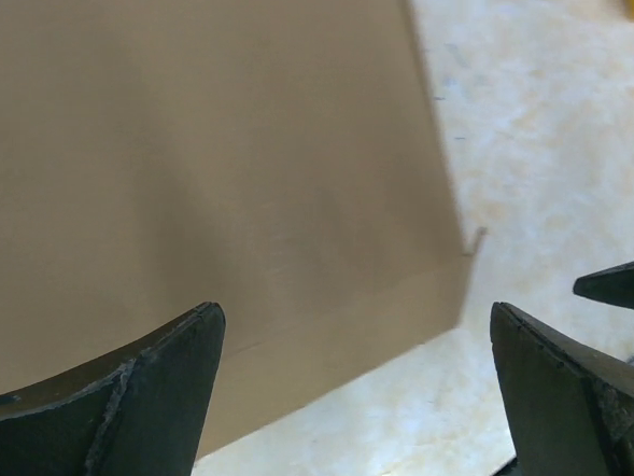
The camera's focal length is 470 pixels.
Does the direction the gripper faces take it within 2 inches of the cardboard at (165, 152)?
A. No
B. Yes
A.
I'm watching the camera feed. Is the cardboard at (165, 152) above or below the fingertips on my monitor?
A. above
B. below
A.
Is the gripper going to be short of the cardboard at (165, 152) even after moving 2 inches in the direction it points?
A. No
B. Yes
B.
